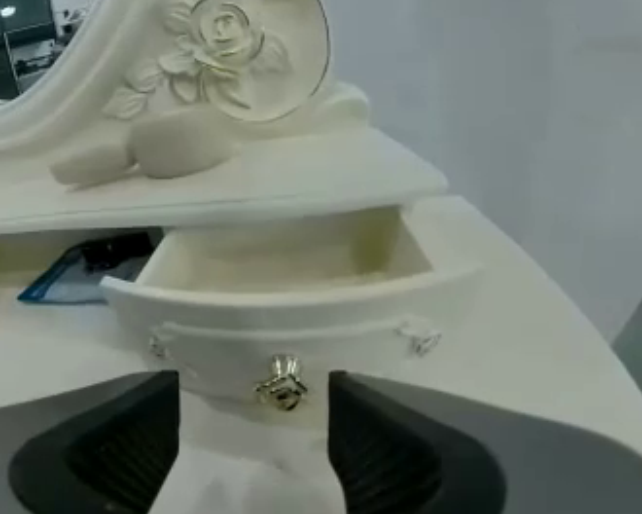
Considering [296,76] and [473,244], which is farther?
[473,244]

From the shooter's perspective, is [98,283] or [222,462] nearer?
[222,462]

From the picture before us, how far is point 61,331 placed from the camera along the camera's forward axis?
0.570 feet

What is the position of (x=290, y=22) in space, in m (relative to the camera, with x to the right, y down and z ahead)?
(-0.015, -0.186, 0.195)

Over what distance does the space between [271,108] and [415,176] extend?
0.461 feet

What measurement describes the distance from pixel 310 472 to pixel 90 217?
0.19 m

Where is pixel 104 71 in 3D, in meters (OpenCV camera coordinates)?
(-0.182, -0.165, 0.181)

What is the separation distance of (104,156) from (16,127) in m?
0.16

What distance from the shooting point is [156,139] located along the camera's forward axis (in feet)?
0.55

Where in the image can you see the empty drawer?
(281,261)

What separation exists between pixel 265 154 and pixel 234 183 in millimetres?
55

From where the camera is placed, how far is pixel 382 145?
219mm

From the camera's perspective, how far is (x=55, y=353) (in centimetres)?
15.7

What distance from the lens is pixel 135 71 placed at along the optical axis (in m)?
0.20

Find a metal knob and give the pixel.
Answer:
(281,384)

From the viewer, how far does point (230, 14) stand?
0.18m

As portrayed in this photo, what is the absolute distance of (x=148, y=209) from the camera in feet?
0.48

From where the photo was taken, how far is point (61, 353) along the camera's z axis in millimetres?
159

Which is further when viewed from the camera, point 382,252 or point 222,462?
point 382,252
